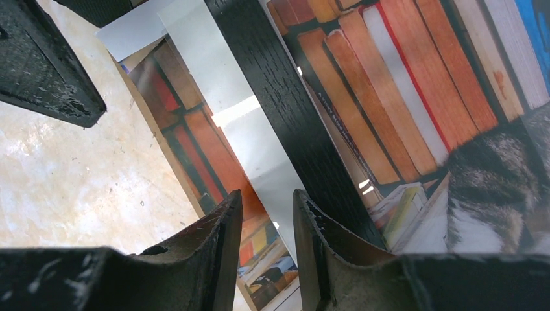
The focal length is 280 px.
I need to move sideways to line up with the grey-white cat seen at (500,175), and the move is 11.1 cm to the right.
